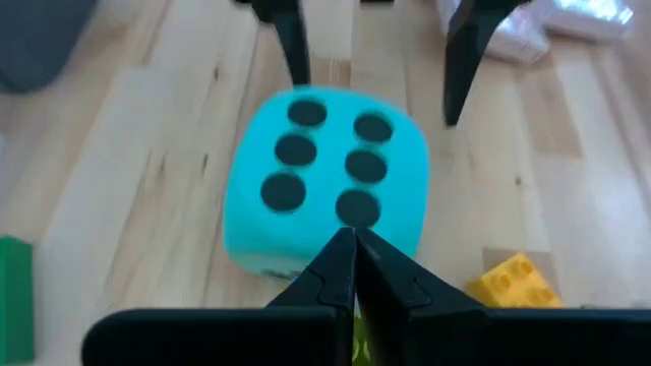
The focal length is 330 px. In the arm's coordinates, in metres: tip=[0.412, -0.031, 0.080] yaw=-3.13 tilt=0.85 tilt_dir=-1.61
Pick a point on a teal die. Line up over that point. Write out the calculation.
Teal die: at (331, 168)
Where the gripper would land: (338, 294)
Offset right in the picture ≈ -0.009 m
Offset up in the picture ≈ 0.034 m
Picture right, in the arm's axes = (cos(yaw), sin(yaw)) = (cos(-3.13), sin(-3.13)) = (-1.000, -0.012)
Picture up, in the arm's axes = (-sin(yaw), cos(yaw)) = (0.012, -1.000)
Move = offset right × picture right + offset up × picture up = -0.009 × (-1.000, -0.012) + 0.034 × (0.012, -1.000) = (0.009, -0.034) m
New position = tip + move = (0.412, -0.031) + (0.009, -0.034) = (0.421, -0.065) m
Length of the move = √(0.009² + (-0.034)²) = 0.035 m
Lined up before the move (within 0.02 m)? 0.035 ≥ 0.02, so no
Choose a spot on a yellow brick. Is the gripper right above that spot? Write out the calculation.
Yellow brick: at (512, 286)
Where the gripper would land: (338, 294)
Offset right in the picture ≈ 0.093 m
Offset up in the picture ≈ 0.001 m
Picture right, in the arm's axes = (cos(yaw), sin(yaw)) = (cos(-3.13), sin(-3.13)) = (-1.000, -0.012)
Picture up, in the arm's axes = (-sin(yaw), cos(yaw)) = (0.012, -1.000)
Move = offset right × picture right + offset up × picture up = 0.093 × (-1.000, -0.012) + 0.001 × (0.012, -1.000) = (-0.093, -0.002) m
New position = tip + move = (0.412, -0.031) + (-0.093, -0.002) = (0.319, -0.033) m
Length of the move = √((-0.093)² + (-0.002)²) = 0.093 m
Lined up (within 0.02 m)? 0.093 ≥ 0.02, so no
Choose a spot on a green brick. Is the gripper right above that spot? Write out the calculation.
Green brick: at (16, 284)
Where the gripper would land: (338, 294)
Offset right in the picture ≈ -0.165 m
Offset up in the picture ≈ 0.000 m
Picture right, in the arm's axes = (cos(yaw), sin(yaw)) = (cos(-3.13), sin(-3.13)) = (-1.000, -0.012)
Picture up, in the arm's axes = (-sin(yaw), cos(yaw)) = (0.012, -1.000)
Move = offset right × picture right + offset up × picture up = -0.165 × (-1.000, -0.012) + 0.000 × (0.012, -1.000) = (0.165, 0.002) m
New position = tip + move = (0.412, -0.031) + (0.165, 0.002) = (0.577, -0.029) m
Length of the move = √(0.165² + 0.002²) = 0.165 m
Lined up (within 0.02 m)? 0.165 ≥ 0.02, so no
